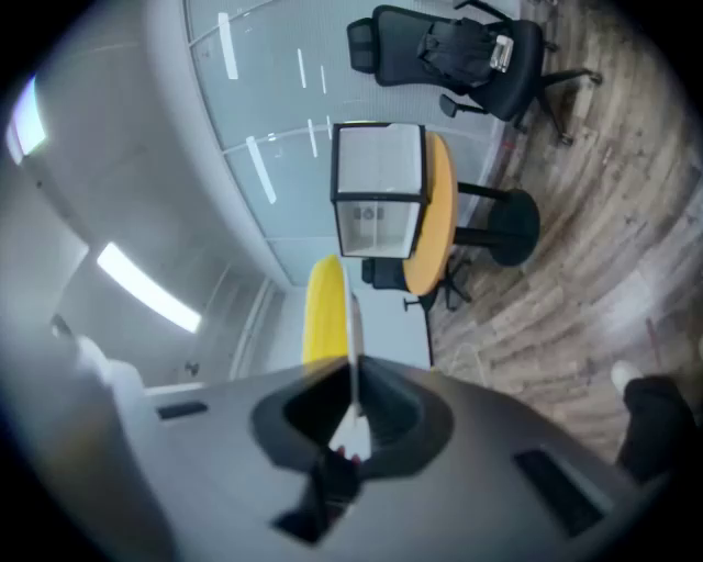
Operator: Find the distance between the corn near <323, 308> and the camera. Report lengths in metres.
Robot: 0.14
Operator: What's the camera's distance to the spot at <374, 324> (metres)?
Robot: 2.44
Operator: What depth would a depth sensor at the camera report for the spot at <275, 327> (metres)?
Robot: 2.56
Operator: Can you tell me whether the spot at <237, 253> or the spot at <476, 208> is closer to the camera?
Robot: spot at <476, 208>
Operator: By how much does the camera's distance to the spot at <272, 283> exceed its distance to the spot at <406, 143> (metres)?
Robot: 2.13
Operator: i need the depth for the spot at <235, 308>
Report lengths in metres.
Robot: 2.49
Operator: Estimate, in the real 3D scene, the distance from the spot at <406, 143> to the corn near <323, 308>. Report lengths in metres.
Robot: 0.85
